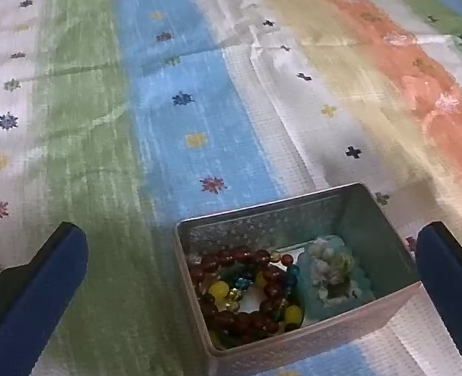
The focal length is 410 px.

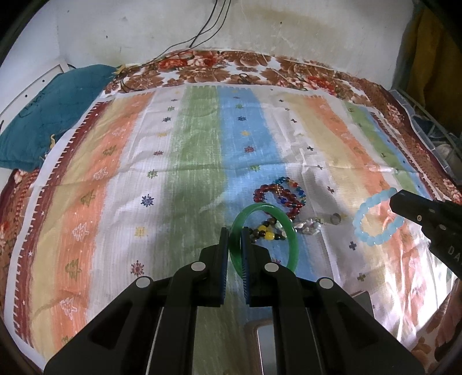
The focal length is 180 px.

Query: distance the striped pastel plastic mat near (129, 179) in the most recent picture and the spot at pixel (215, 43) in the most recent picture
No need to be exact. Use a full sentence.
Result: Taking depth into account, the striped pastel plastic mat near (129, 179) in the most recent picture and the spot at pixel (215, 43) in the most recent picture are 77 centimeters apart.
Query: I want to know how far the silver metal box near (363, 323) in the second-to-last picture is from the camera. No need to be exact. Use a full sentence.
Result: The silver metal box near (363, 323) in the second-to-last picture has a depth from the camera of 24 centimeters.
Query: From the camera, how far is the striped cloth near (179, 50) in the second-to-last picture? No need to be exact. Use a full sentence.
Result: The striped cloth near (179, 50) in the second-to-last picture is at a depth of 47 centimeters.
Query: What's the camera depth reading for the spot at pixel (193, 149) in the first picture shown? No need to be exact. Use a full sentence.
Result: The range from the camera to the spot at pixel (193, 149) in the first picture shown is 38 centimeters.
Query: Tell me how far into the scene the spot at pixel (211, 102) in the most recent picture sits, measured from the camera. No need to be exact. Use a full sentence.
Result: The spot at pixel (211, 102) in the most recent picture has a depth from the camera of 47 centimeters.
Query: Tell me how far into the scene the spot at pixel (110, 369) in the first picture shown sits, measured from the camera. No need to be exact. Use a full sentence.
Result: The spot at pixel (110, 369) in the first picture shown lies at roughly 25 centimeters from the camera.
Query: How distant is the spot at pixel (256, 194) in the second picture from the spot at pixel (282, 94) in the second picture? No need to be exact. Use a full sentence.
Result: As the crow flies, the spot at pixel (282, 94) in the second picture to the spot at pixel (256, 194) in the second picture is 46 centimeters.
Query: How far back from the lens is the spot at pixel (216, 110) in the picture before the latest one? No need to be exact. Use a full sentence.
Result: The spot at pixel (216, 110) in the picture before the latest one lies at roughly 41 centimeters from the camera.
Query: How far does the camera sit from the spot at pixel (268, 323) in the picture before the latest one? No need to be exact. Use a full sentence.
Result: Looking through the camera, the spot at pixel (268, 323) in the picture before the latest one is about 27 centimeters away.
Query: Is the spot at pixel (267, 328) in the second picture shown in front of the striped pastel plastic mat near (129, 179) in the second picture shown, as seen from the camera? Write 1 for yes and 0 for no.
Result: 1
